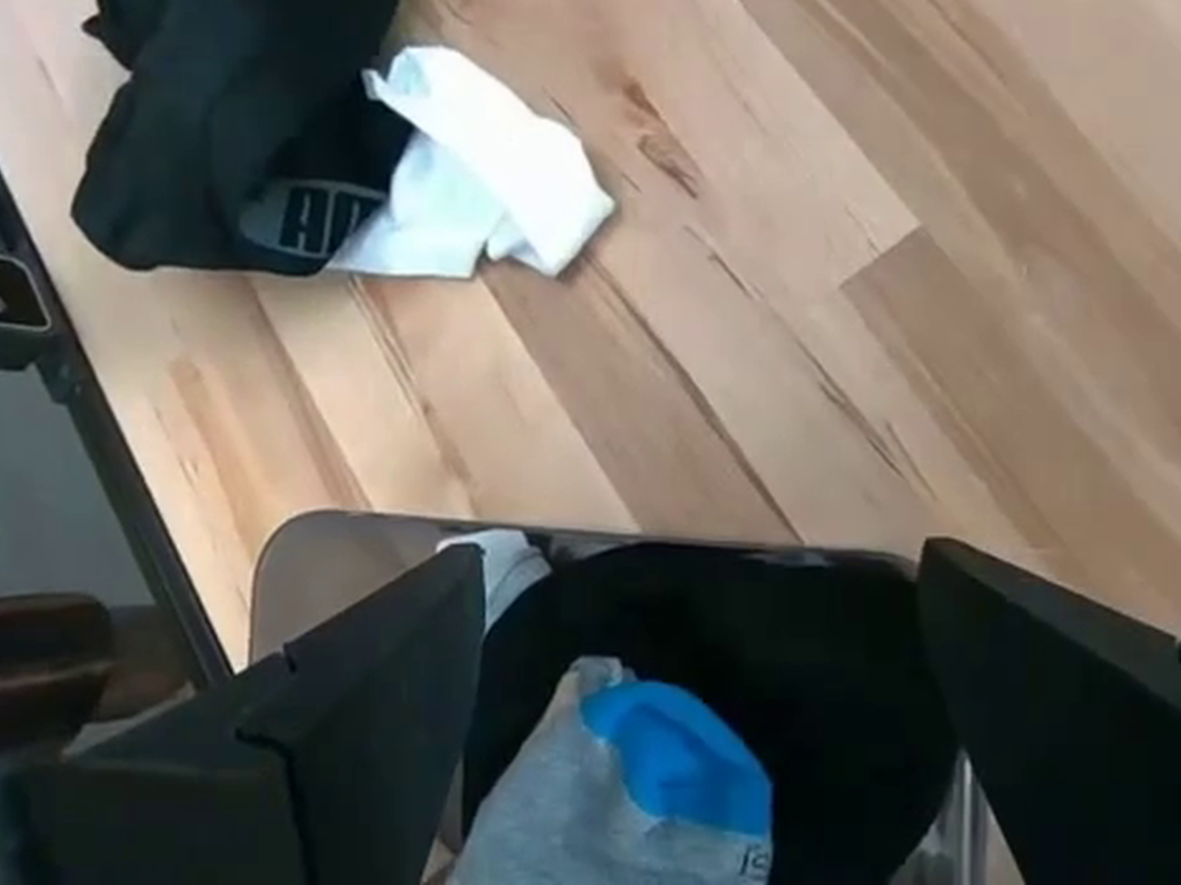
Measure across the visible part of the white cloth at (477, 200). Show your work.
Real span: about 7.3 cm
Endpoints: (464, 276), (500, 82)
Span in pixels = sqrt((500 - 464)^2 + (276 - 82)^2) = 197 px
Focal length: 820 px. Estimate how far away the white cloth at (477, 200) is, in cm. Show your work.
Distance = focal length * real span / span in pixels = 820 * 7.3 / 197 = 30.4 cm
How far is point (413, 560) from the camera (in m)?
0.313
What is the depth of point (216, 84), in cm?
27.7
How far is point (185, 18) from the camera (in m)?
0.283
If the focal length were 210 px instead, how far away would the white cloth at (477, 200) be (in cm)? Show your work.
Distance = focal length * real span / span in pixels = 210 * 7.3 / 197 = 7.8 cm
